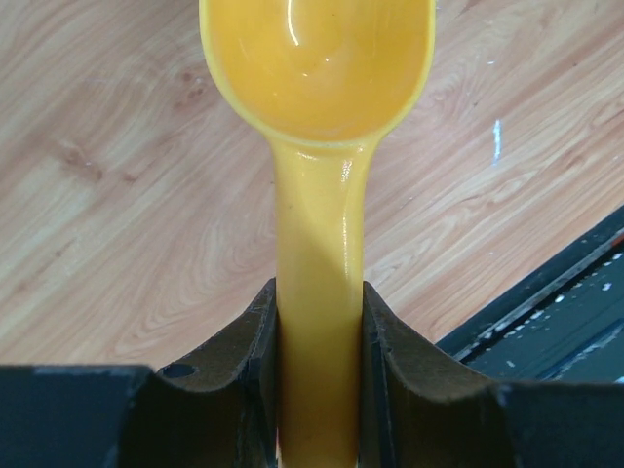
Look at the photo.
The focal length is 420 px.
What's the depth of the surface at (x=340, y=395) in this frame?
Seen from the camera, the surface at (x=340, y=395) lies at a depth of 4.3in.
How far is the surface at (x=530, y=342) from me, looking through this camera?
The surface at (x=530, y=342) appears at a camera distance of 14.4in.
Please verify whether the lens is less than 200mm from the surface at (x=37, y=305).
No
